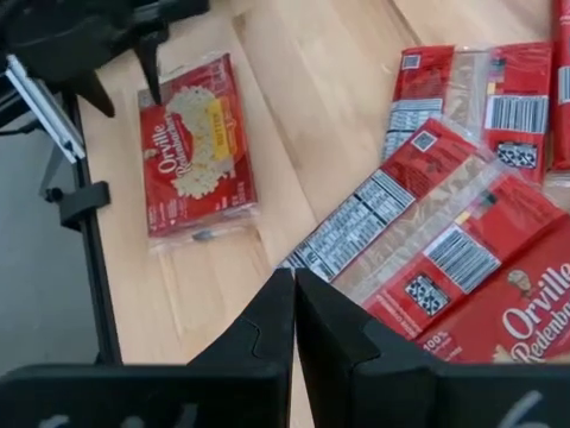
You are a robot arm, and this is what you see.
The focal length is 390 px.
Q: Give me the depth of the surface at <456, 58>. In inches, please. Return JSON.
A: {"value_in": 11.8}
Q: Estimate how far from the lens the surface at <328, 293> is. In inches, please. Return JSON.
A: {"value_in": 3.4}
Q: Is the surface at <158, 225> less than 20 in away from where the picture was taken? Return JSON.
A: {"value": true}
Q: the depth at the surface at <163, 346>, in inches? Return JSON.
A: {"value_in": 11.8}
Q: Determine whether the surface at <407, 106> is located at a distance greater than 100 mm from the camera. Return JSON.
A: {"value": true}
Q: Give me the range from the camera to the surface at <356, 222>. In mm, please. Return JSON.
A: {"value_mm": 274}
